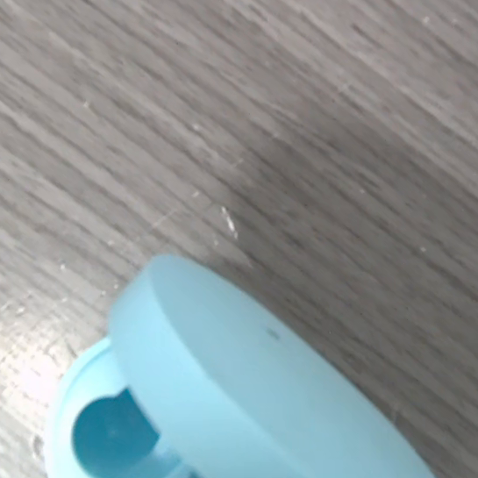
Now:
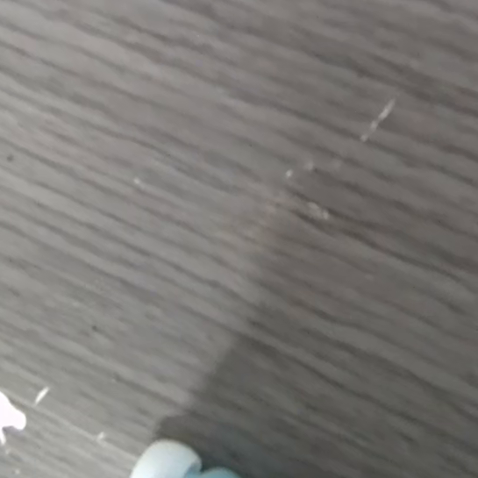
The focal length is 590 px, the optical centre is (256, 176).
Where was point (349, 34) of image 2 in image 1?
out of view
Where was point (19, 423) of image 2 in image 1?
moved
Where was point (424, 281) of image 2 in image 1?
out of view
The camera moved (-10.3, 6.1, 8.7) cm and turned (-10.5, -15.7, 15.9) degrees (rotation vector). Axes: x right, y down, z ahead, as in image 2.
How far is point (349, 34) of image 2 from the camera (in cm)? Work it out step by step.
Match in image 1: out of view, so can't triangulate
Depth by eye ≈ 7.6 cm
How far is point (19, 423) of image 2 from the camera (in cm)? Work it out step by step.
Match in image 1: it moved, so can't triangulate
Depth by eye ≈ 11.2 cm
